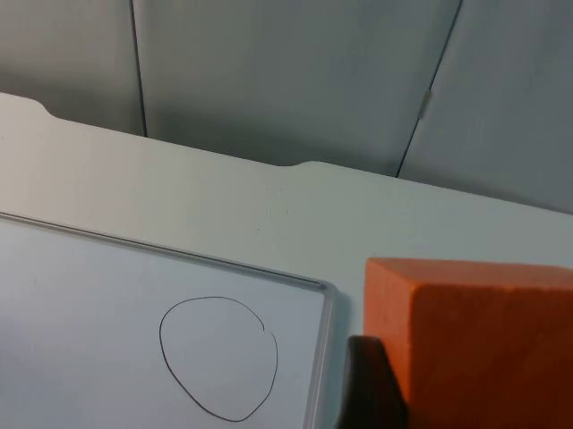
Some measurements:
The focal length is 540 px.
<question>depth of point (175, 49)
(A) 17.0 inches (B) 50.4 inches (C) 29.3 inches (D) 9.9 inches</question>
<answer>C</answer>
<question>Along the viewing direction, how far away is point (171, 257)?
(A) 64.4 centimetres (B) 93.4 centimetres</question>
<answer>A</answer>
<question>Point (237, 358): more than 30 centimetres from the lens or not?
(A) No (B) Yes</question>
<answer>B</answer>
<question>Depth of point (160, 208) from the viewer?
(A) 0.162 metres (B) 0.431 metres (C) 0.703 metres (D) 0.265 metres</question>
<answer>C</answer>
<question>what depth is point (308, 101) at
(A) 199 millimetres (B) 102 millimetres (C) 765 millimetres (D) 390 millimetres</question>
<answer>C</answer>
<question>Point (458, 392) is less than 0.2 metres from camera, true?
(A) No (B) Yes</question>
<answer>B</answer>
